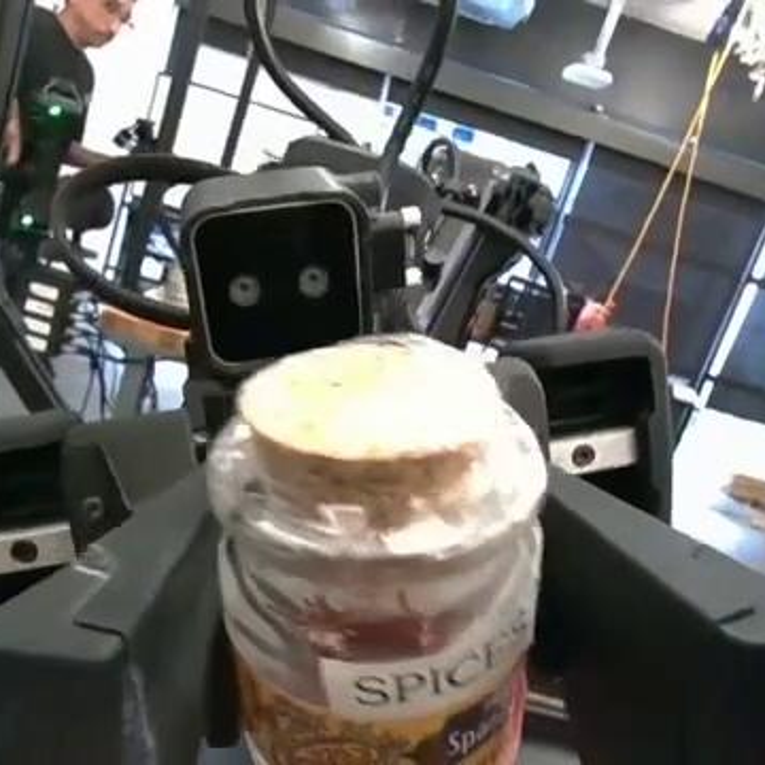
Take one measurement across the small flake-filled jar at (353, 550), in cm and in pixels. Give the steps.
True span ~ 3.6 cm
Edges: (222, 550), (540, 550)
Apparent span = 540 - 222 = 318 px
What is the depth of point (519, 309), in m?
3.021
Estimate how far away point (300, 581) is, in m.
0.070
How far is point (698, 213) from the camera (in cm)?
375.1
